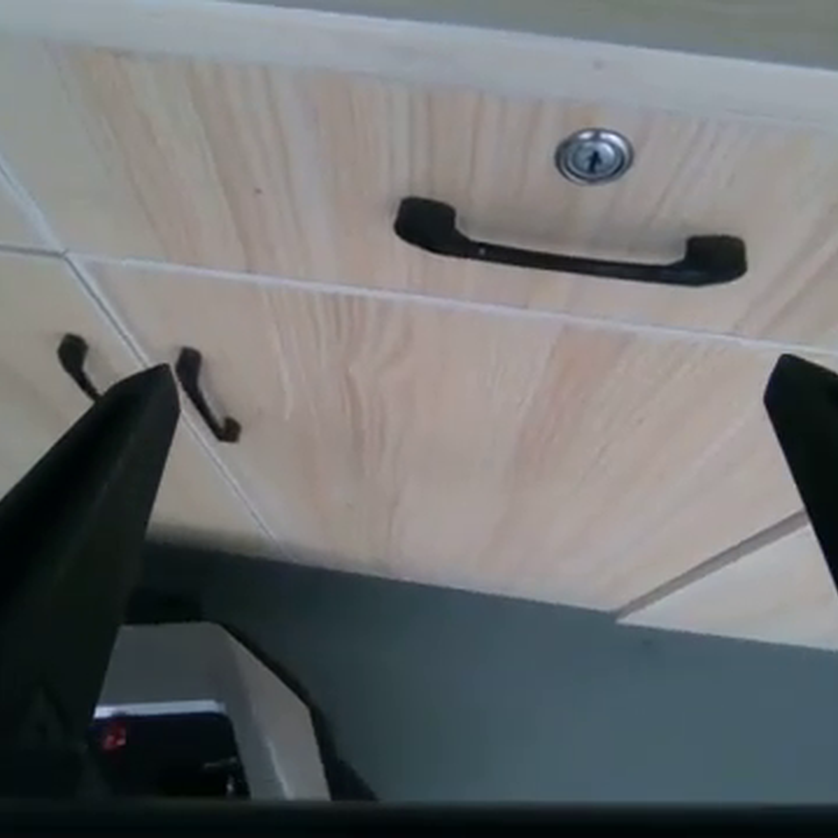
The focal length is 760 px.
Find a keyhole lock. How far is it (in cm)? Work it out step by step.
Location: (597, 154)
Edges: (557, 155), (631, 155)
Size in pixels = 631 - 557 = 74 px
Real size ≈ 2.4 cm
Depth = focal length × real size / size in pixels = 760 × 2.4 / 74 = 24.6 cm
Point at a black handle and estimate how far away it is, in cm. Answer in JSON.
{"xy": [711, 266], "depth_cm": 27.5}
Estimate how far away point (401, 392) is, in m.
0.434
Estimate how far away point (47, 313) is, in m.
0.394
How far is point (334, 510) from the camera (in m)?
0.722
